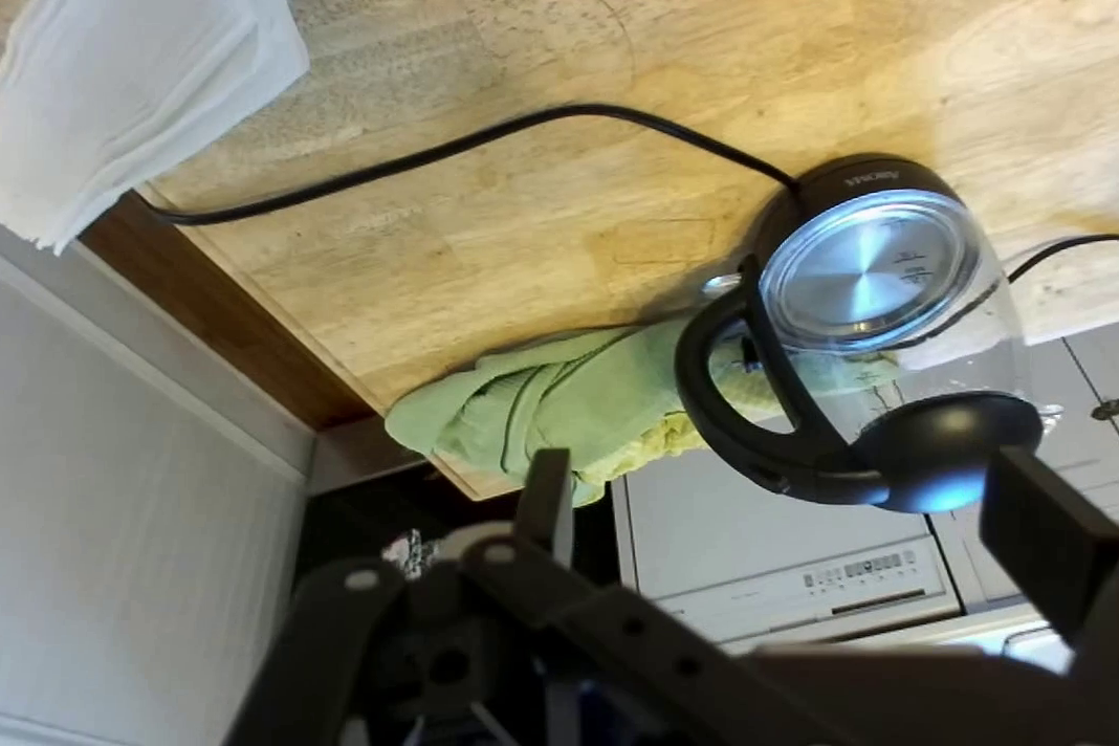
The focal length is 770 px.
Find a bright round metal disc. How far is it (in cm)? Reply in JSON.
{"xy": [867, 268], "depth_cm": 52.6}
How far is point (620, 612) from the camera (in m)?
0.09
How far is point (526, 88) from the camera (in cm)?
45.0
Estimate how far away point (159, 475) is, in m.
1.32
